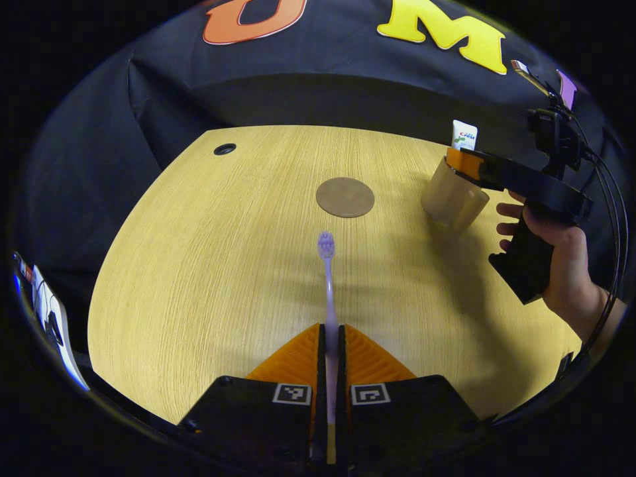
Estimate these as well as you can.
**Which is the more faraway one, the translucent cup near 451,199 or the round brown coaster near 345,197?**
That would be the round brown coaster.

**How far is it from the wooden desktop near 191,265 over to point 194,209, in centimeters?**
Roughly 10.9 centimeters in a straight line.

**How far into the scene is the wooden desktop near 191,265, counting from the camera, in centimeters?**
Its depth is about 22.6 centimeters.

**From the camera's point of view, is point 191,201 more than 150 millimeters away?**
Yes.

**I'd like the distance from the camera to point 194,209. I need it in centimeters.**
Somewhere near 28.2 centimeters.

